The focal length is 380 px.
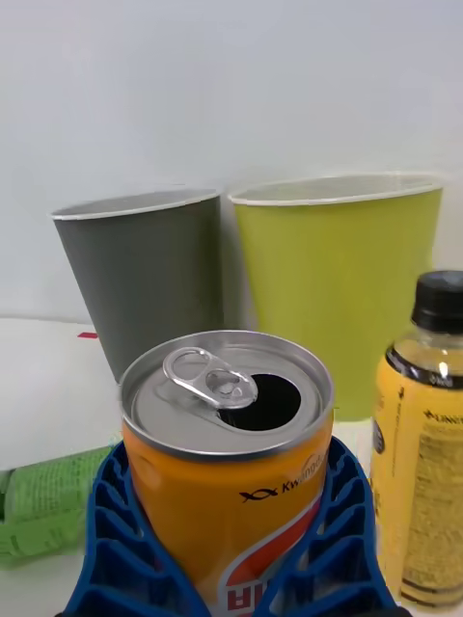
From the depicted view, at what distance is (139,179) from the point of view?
0.54 meters

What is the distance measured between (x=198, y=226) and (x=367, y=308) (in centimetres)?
18.9

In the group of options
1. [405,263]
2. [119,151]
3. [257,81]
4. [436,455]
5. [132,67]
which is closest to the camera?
[436,455]

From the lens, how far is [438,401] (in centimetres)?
17.1

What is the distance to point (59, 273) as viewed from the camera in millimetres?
675

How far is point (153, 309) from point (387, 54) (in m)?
0.36

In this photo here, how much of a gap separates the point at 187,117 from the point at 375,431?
1.414 feet

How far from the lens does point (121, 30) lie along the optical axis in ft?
1.50

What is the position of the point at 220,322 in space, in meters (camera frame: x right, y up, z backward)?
(-0.013, -0.017, -0.493)

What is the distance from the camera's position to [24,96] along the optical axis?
1.793 feet

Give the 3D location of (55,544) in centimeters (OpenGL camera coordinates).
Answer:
(-13.1, -17.6, -28.1)

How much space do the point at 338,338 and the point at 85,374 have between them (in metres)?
0.37

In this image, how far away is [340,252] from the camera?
0.31m

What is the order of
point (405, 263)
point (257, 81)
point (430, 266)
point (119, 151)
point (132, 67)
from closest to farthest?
point (405, 263) → point (430, 266) → point (257, 81) → point (132, 67) → point (119, 151)

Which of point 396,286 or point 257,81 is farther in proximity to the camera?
point 257,81

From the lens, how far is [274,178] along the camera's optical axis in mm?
473

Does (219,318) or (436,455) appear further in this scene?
(219,318)

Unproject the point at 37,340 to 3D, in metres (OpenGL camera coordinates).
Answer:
(-0.339, -0.055, -0.661)

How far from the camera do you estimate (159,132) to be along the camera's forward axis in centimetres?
49.7

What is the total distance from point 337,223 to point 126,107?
36.1 cm

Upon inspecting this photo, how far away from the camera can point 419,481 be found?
0.19m

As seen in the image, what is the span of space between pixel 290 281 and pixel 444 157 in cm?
23.3

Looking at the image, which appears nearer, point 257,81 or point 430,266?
point 430,266
